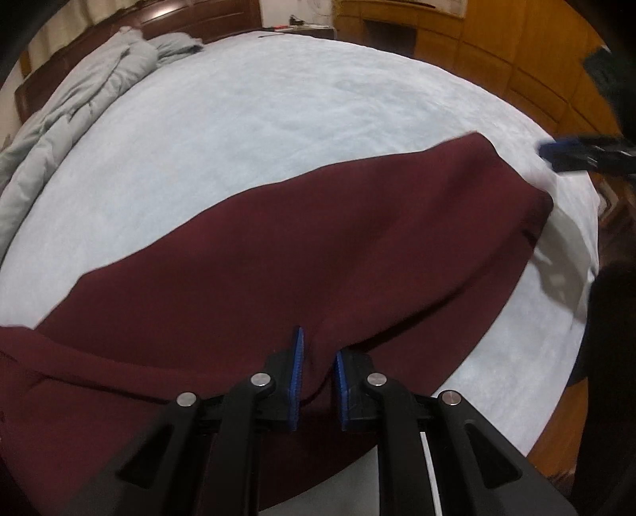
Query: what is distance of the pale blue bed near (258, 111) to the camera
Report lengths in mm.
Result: 286 millimeters.
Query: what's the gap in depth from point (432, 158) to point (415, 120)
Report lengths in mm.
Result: 78 millimeters.
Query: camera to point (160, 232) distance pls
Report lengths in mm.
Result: 187 millimeters.
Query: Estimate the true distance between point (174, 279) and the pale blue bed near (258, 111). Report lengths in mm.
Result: 276 millimeters.
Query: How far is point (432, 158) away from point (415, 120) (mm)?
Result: 128 millimeters.
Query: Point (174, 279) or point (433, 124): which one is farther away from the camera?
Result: Point (433, 124).
